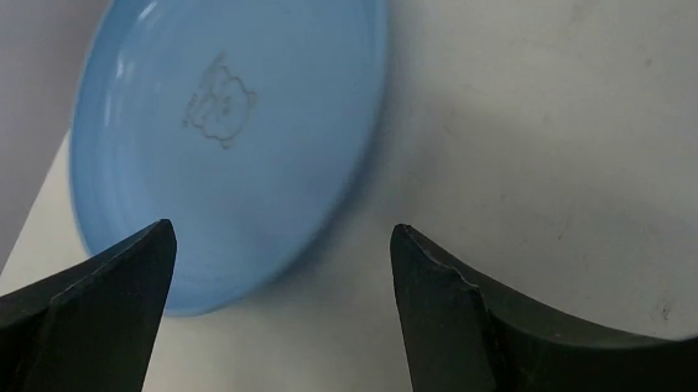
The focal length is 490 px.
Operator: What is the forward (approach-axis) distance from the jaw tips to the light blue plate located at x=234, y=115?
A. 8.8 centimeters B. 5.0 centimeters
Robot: A
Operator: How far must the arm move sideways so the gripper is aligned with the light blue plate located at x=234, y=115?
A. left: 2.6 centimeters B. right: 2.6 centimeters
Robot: A
